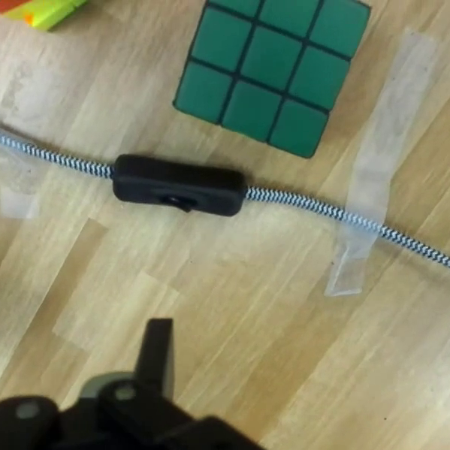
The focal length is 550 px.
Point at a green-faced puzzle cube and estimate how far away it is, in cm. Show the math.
Pixel: (273, 46)
Edge pixels: (197, 28), (343, 83)
Apparent size = √((343 - 197)² + (83 - 28)²) = 156 px
True size ≈ 5.4 cm
Distance from the camera = focal length · true size / apparent size = 550 · 5.4 / 156 = 19.0 cm
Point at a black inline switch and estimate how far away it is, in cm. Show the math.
Pixel: (162, 182)
Edge pixels: (112, 175), (245, 196)
Apparent size = √((245 - 112)² + (196 - 175)²) = 135 px
True size ≈ 5.9 cm
Distance from the camera = focal length · true size / apparent size = 550 · 5.9 / 135 = 24.0 cm
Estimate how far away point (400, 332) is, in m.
0.287
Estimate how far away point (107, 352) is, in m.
0.287
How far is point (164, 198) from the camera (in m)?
0.246
